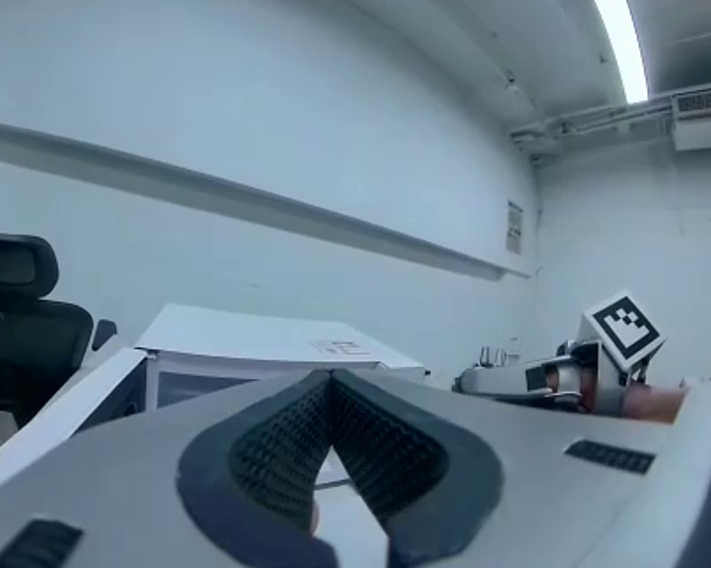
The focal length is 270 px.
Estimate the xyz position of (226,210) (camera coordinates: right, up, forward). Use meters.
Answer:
(-0.665, 0.369, 1.240)

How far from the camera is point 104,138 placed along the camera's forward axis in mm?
744

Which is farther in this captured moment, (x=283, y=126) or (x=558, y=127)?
(x=558, y=127)

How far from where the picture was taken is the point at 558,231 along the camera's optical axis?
9.409ft

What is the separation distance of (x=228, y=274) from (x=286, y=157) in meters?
0.686

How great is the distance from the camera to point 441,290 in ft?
7.396

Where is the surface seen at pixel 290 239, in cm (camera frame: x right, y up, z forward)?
(-37.0, 25.2, 146.4)

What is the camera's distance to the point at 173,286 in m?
1.143

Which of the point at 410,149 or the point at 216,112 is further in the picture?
the point at 410,149

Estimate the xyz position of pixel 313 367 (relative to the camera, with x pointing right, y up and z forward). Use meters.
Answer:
(-0.059, -0.121, 0.375)

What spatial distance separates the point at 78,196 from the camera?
2.660 ft

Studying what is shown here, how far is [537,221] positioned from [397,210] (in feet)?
8.097

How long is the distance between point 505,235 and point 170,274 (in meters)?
2.889

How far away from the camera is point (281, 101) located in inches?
46.20

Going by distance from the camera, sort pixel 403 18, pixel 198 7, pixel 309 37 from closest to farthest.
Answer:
1. pixel 198 7
2. pixel 309 37
3. pixel 403 18

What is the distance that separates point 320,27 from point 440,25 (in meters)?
0.965

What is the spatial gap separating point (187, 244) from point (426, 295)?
1.740 meters

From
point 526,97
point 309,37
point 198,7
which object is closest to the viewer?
point 198,7

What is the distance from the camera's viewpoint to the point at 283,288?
1476 millimetres

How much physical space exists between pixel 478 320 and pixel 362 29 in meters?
2.758

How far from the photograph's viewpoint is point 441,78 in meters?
1.869

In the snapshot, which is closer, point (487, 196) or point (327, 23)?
point (327, 23)

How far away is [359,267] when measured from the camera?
69.13 inches
